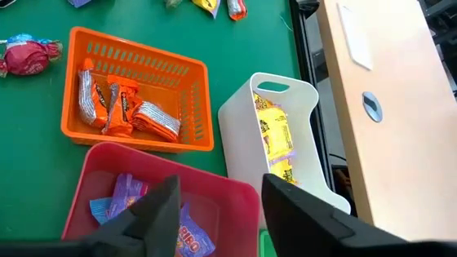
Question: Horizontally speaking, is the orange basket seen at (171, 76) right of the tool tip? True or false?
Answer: false

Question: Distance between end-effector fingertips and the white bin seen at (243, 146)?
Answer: 22.5 cm

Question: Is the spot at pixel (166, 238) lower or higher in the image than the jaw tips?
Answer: lower

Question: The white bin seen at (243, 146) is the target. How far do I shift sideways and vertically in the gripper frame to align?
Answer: right: 4.9 cm, then down: 6.0 cm

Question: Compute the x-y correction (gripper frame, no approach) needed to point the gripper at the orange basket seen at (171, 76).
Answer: left: 4.0 cm, then up: 2.1 cm

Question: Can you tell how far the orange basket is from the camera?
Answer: 32.8 cm

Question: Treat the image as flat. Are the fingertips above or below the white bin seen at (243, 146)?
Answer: below

